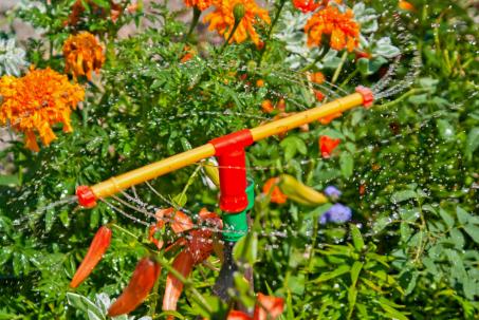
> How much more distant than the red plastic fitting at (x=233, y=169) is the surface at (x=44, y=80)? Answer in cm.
33.8
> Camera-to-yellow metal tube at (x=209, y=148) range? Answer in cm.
97.8
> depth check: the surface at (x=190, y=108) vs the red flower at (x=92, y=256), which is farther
surface at (x=190, y=108)
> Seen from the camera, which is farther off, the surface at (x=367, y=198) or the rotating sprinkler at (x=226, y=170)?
surface at (x=367, y=198)
